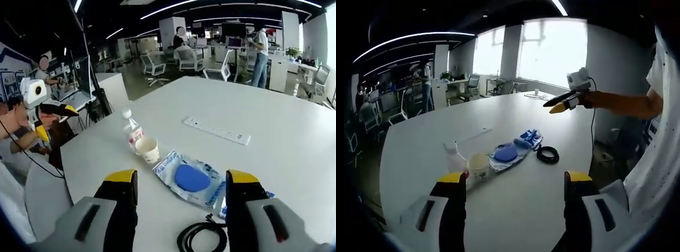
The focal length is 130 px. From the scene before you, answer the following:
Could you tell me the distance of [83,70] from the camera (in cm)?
67.8

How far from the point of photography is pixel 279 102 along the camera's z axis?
0.563 m

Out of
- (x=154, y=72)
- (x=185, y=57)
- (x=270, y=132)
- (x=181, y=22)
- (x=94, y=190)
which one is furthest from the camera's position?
(x=181, y=22)

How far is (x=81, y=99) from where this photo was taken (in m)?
0.694

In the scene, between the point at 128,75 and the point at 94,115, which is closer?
the point at 94,115

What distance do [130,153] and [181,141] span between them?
20.0 cm

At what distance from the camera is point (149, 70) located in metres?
3.198

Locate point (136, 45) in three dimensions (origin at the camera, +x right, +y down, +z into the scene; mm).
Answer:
(-1461, -3449, 4809)

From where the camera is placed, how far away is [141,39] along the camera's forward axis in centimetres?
466.5

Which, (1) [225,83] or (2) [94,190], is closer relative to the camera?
(2) [94,190]

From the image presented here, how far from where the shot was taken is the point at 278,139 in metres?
0.375

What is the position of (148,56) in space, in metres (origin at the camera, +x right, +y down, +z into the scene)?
(-0.516, -1.728, 2.945)

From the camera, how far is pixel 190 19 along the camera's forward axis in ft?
14.343

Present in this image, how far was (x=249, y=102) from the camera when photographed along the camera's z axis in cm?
62.9

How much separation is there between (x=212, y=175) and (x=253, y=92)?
0.678 metres

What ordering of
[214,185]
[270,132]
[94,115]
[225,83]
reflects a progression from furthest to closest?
[94,115] → [225,83] → [270,132] → [214,185]

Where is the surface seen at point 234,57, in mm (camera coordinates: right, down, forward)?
(1581, -1636, 2536)

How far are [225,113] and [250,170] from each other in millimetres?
336

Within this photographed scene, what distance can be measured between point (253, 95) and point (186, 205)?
748 mm

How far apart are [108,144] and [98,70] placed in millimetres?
5061

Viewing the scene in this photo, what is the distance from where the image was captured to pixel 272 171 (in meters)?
0.290

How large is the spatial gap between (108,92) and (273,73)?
10.958ft

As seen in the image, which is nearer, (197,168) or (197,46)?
(197,168)
